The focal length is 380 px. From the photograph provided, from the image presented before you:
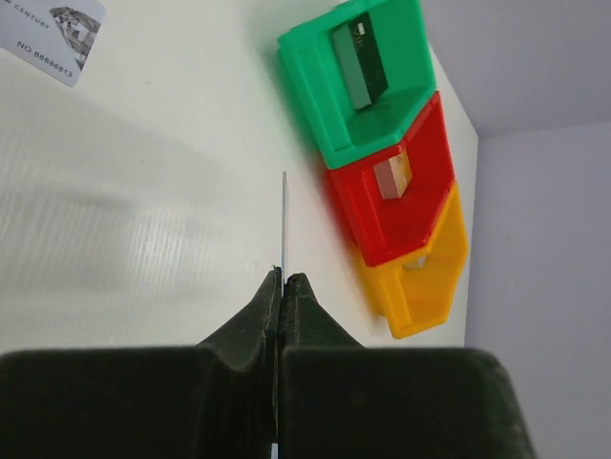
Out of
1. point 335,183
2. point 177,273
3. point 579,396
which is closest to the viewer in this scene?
point 177,273

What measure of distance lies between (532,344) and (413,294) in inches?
17.19

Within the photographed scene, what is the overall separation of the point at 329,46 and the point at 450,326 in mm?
574

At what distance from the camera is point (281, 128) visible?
13.10 inches

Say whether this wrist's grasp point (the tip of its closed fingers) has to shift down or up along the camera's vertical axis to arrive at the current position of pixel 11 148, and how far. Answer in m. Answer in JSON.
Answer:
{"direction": "up", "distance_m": 0.060}

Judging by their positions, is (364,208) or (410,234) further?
(410,234)

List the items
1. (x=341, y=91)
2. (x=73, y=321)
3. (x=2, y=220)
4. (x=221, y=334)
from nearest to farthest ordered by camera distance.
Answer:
(x=221, y=334), (x=2, y=220), (x=73, y=321), (x=341, y=91)

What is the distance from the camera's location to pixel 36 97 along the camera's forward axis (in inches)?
7.33

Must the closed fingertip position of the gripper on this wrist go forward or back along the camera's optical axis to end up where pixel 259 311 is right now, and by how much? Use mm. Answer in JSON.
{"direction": "back", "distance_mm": 50}

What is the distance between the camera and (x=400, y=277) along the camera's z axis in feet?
1.75

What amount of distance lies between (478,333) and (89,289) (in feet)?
2.69

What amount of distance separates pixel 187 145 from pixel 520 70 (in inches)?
26.05

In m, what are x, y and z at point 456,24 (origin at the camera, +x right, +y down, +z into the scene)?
(0.236, -0.332, 0.587)

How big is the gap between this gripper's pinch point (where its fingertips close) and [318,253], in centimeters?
23.1

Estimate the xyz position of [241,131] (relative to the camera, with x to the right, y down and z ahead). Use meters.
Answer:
(-0.053, -0.081, 0.295)

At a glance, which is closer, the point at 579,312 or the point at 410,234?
the point at 410,234

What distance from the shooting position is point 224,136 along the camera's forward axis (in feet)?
0.93

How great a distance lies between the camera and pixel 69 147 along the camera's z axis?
0.649 ft

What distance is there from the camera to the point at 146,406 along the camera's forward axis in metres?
0.03

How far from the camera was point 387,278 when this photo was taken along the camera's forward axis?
41.7cm

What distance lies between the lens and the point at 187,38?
0.838 ft

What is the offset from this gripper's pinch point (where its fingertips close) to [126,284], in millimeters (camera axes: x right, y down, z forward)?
(-103, 11, 74)

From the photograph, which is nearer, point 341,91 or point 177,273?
point 177,273

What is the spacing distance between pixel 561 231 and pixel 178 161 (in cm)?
81.9

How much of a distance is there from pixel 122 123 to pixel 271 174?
0.429 feet

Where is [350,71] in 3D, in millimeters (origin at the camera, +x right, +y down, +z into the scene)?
(46, -174, 398)

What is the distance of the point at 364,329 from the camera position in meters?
0.46
